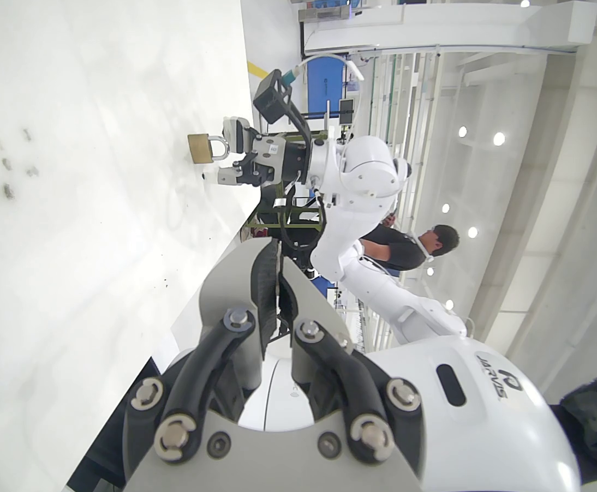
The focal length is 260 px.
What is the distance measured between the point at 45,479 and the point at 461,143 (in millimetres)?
5918

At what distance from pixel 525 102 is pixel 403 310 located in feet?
15.366

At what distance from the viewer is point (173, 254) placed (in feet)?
1.214

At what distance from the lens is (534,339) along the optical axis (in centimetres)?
389.5

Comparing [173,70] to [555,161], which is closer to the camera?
[173,70]

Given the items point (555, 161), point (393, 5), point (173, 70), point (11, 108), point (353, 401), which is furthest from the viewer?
point (393, 5)

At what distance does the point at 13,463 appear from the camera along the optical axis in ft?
0.479

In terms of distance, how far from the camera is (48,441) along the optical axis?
0.580 feet

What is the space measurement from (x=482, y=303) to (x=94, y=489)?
5503 mm

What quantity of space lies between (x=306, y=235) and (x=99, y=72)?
6.576 ft

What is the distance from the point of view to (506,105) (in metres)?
3.905

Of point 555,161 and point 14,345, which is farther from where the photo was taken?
point 555,161

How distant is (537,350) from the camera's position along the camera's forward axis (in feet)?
12.534

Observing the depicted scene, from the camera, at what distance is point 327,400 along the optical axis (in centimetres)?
8.0

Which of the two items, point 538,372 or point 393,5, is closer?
point 538,372

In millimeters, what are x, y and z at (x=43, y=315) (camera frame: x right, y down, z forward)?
(-202, 54, 182)

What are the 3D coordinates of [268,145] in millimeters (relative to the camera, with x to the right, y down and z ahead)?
(-44, -149, 393)

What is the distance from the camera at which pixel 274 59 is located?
352.4 cm

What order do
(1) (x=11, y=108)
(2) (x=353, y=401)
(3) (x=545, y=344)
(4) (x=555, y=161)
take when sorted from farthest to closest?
(3) (x=545, y=344) > (4) (x=555, y=161) > (1) (x=11, y=108) > (2) (x=353, y=401)

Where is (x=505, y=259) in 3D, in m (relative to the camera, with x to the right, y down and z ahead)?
(3.205, 0.212, 4.079)

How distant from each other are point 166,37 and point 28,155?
273 millimetres

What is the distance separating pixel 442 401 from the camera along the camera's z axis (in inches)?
13.51

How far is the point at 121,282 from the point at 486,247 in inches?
208.14
